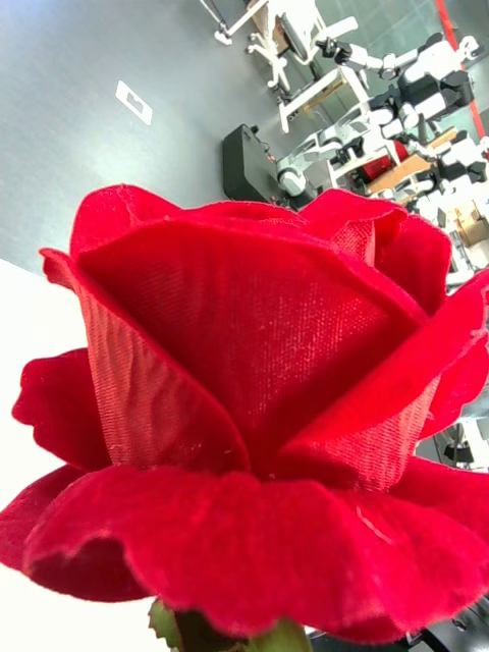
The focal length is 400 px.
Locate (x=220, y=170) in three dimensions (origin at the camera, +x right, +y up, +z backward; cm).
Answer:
(-14.6, 104.9, -268.2)

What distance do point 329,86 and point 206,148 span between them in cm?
277.0

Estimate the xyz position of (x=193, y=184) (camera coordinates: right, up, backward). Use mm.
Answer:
(-288, 829, -2335)

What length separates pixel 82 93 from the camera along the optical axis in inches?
72.41

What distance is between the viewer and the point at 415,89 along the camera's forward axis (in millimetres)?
2184

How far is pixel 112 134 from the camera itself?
190.7 centimetres

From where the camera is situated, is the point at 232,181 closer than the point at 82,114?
No

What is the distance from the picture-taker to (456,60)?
6.751 feet

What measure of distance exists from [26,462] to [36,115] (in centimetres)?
164.4

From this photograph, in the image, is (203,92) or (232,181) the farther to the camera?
(203,92)

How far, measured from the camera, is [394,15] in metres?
5.188

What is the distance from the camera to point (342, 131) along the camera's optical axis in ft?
8.228

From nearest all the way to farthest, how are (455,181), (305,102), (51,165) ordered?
(51,165) → (455,181) → (305,102)

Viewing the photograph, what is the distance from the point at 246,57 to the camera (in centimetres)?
411.7

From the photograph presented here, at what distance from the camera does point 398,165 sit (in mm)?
5005

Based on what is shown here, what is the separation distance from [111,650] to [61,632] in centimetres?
6.0

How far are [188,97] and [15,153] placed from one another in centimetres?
166.8

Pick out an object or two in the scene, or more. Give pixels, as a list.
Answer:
- red flower [256, 408]
